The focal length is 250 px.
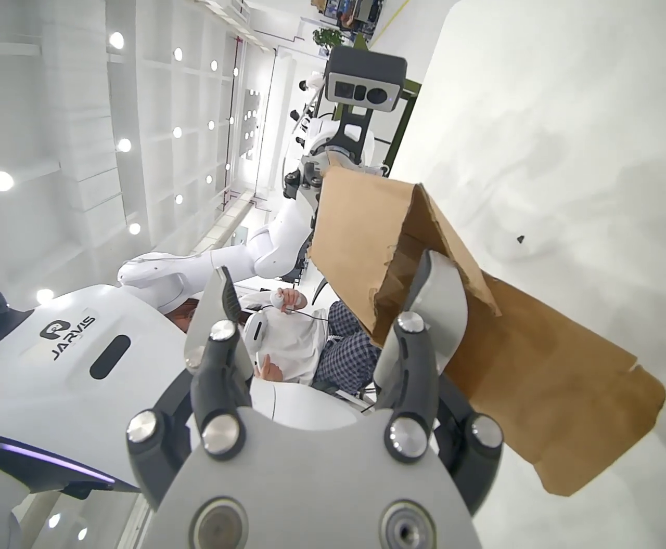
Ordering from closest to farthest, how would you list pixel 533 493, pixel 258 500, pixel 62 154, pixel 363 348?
1. pixel 258 500
2. pixel 533 493
3. pixel 363 348
4. pixel 62 154

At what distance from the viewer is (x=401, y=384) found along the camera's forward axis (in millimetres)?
71

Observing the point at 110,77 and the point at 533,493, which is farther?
the point at 110,77

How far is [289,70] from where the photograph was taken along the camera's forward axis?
5.573 m

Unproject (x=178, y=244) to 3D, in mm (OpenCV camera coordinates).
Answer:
(-3197, -412, 5272)

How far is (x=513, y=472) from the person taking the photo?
0.635ft

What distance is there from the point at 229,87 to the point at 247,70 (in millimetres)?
572

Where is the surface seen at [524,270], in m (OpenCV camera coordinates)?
(0.194, 0.007, 0.232)

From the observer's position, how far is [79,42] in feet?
8.915

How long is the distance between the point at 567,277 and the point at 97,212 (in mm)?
4986

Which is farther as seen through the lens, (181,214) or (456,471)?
(181,214)

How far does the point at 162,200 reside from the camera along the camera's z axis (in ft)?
15.232

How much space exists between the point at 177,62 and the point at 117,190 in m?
2.527

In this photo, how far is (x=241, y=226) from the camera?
19.469 ft

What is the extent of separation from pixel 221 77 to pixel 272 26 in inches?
61.53

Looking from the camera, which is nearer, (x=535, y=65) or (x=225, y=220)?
(x=535, y=65)

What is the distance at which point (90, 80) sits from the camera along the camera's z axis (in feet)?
9.859

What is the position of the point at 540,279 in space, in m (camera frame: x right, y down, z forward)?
(0.195, 0.015, 0.213)

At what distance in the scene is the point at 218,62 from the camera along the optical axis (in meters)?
5.146

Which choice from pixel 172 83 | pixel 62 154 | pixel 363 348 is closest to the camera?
pixel 363 348

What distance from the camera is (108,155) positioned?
3529 mm

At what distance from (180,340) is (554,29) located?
66.0cm

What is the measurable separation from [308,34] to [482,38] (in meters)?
6.508
